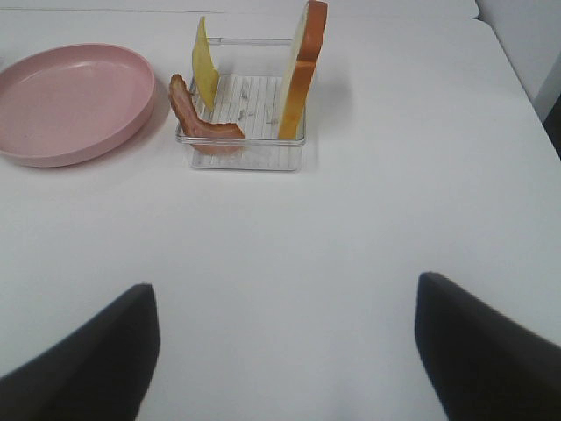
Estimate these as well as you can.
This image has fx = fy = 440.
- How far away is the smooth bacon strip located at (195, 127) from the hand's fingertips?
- 35.5 cm
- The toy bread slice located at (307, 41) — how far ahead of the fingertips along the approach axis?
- 33.2 cm
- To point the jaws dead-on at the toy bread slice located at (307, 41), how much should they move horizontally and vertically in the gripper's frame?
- 3.2 cm right and 5.9 cm up
